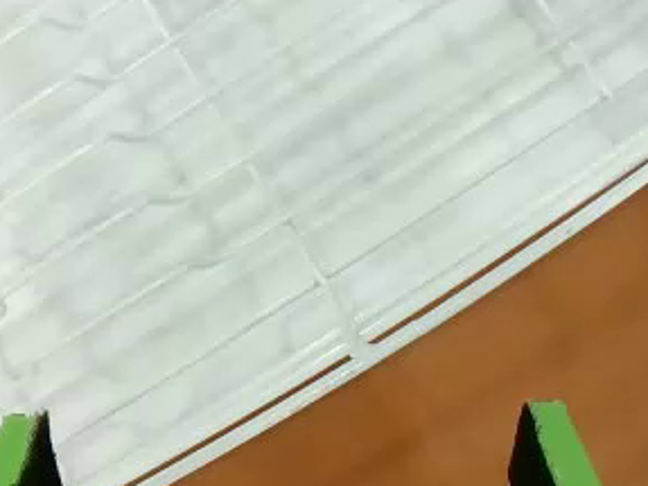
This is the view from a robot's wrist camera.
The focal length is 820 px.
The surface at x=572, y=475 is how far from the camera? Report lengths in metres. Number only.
0.129

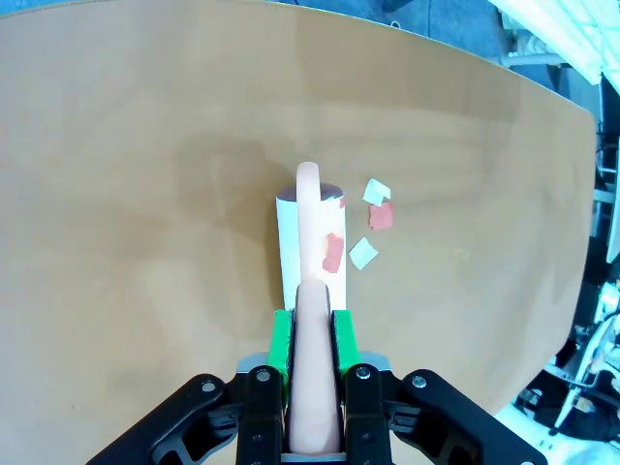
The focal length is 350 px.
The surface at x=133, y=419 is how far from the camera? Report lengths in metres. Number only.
0.206

